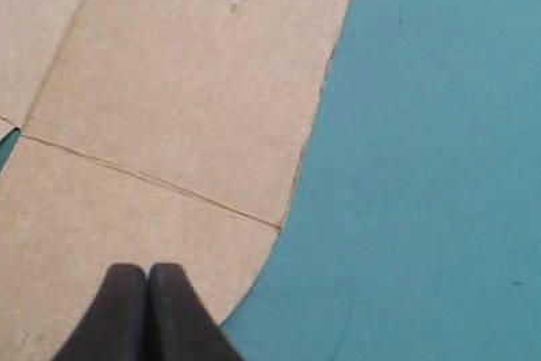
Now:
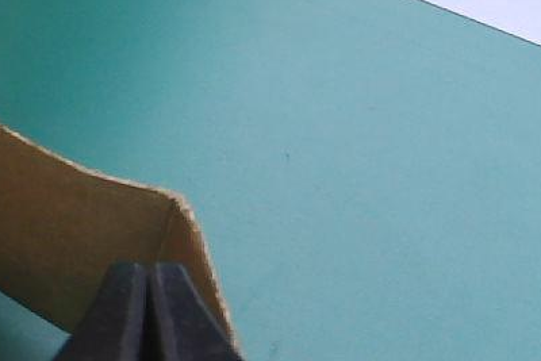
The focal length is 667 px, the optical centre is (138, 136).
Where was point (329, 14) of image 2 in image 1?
out of view
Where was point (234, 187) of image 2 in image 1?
out of view
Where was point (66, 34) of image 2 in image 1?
out of view
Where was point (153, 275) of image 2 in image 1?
on the gripper
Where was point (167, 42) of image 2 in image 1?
out of view
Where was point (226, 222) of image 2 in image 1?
out of view
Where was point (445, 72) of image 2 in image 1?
out of view
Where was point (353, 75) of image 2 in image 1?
out of view
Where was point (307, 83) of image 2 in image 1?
out of view
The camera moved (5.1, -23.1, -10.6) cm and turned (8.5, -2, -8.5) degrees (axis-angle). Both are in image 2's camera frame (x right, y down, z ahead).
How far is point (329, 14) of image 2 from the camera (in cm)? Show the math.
Match in image 1: out of view, so can't triangulate
Depth by eye ~ 60.1 cm
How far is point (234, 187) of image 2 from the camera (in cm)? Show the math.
Match in image 1: out of view, so can't triangulate
Depth by eye ~ 49.8 cm
